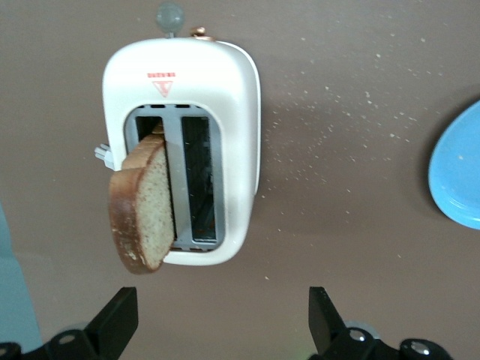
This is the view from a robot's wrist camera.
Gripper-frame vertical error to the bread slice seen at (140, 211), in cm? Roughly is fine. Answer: It's 4cm up.
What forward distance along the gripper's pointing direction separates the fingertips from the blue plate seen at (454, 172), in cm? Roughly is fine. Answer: 24cm more.
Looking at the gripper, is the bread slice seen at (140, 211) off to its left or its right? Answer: Left, I think.
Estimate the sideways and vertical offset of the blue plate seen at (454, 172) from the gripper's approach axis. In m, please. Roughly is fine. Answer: Shift 0.30m right and 0.06m up.
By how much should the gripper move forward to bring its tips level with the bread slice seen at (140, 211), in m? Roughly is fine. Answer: Still 0.06m.
